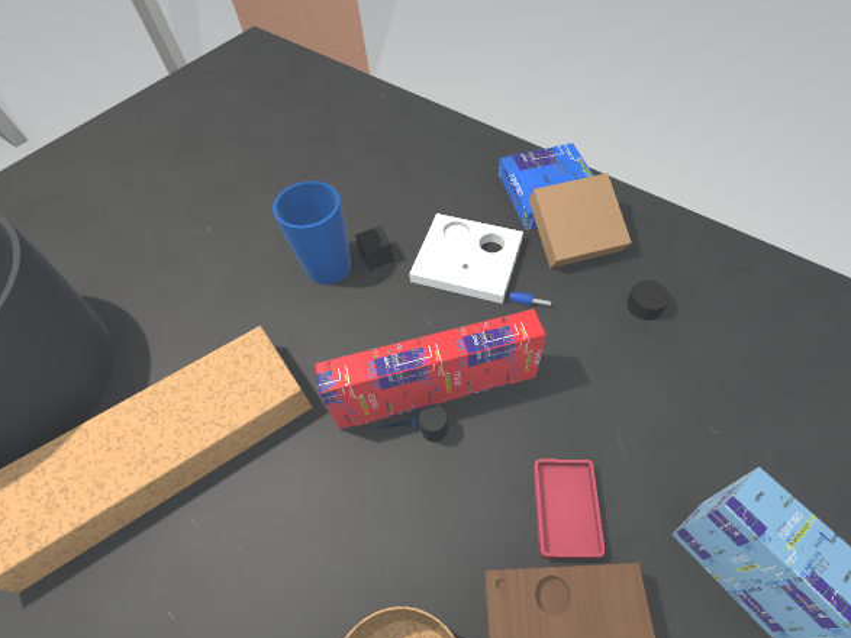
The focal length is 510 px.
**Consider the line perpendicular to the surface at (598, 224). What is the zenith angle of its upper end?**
23°

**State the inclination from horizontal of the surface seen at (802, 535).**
0°

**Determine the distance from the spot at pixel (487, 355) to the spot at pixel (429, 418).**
6.7 cm

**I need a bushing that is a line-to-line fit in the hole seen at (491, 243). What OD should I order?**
2.5 cm

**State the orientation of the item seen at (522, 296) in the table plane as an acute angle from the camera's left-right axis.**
16°

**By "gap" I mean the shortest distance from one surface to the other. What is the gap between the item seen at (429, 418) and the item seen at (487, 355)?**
1.0 cm

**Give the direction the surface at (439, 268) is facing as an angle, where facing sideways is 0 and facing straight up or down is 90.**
90°

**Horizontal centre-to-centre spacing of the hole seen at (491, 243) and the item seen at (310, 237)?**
16.3 cm

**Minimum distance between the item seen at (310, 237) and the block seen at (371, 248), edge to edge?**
0.9 cm

